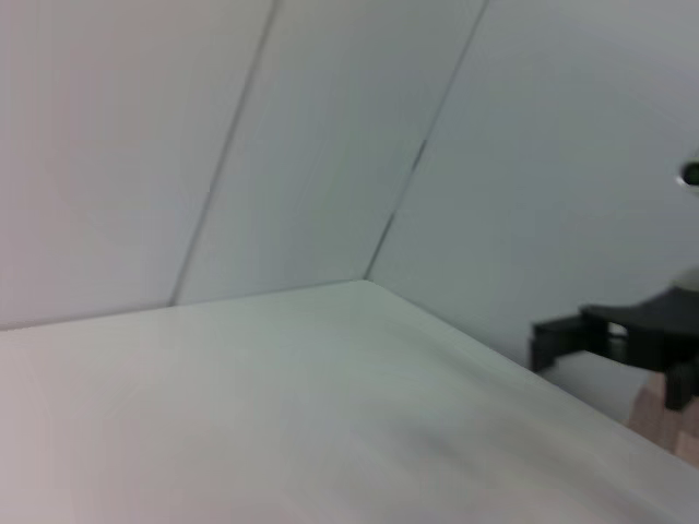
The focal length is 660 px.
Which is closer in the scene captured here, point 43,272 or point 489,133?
point 43,272

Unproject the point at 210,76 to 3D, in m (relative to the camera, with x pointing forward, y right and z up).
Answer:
(0.509, -0.100, 0.143)

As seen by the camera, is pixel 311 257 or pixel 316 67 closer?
pixel 316 67

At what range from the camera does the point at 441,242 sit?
2.849ft

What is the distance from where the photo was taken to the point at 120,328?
1.765ft

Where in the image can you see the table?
(366, 280)

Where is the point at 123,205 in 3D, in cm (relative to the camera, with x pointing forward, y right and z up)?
(50.3, -16.4, 4.5)

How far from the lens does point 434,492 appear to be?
1.602 feet

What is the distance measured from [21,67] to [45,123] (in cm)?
4.0

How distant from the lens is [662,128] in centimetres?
72.8

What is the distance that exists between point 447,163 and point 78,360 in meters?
0.534

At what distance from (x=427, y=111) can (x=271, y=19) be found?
0.332m

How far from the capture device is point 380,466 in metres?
0.494

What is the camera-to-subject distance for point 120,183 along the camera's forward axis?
0.490 m

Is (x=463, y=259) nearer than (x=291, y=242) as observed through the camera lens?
No

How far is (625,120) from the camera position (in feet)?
2.443

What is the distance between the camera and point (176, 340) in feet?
1.815

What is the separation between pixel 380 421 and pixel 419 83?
40.9cm
